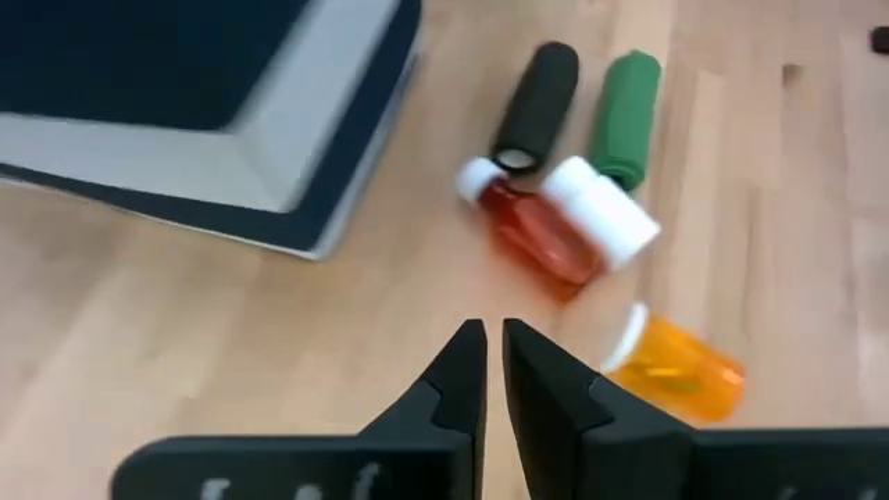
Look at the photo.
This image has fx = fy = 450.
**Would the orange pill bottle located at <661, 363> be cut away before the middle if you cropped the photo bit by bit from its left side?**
no

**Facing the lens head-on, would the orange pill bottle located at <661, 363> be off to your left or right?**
left

